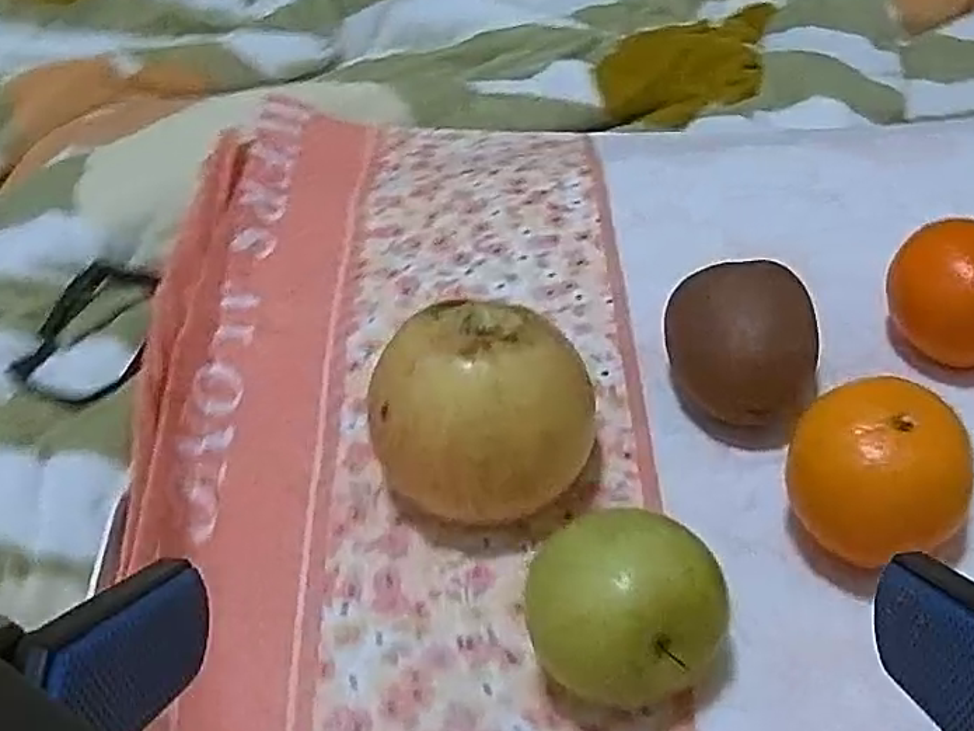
> I'd like the distance from the camera to the brown kiwi at (739, 322).
[a] 3.1 in
[b] 6.4 in
[c] 13.6 in
c
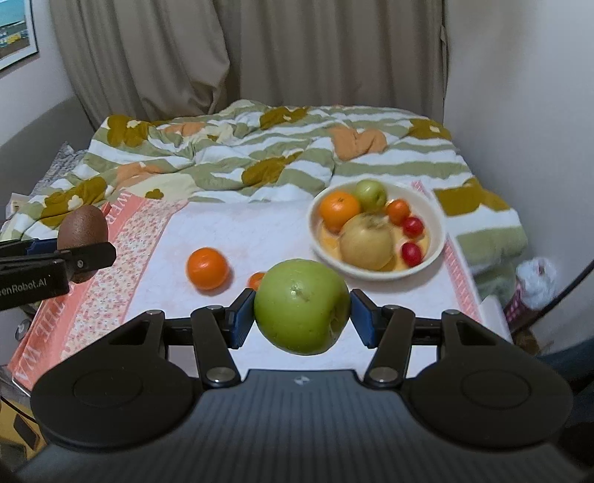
> I'd like the distance from the camera to the green apple at (302, 302).
[a] 2.9 in
[b] 6.9 in
[c] 4.5 in
c
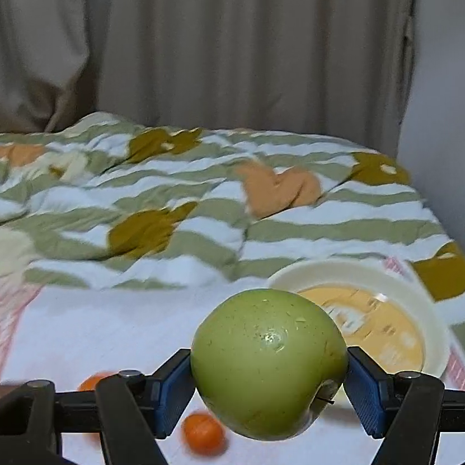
> I'd like the distance from the camera to the green apple at (268, 358).
[a] 9.8 in
[b] 4.8 in
[c] 2.4 in
b
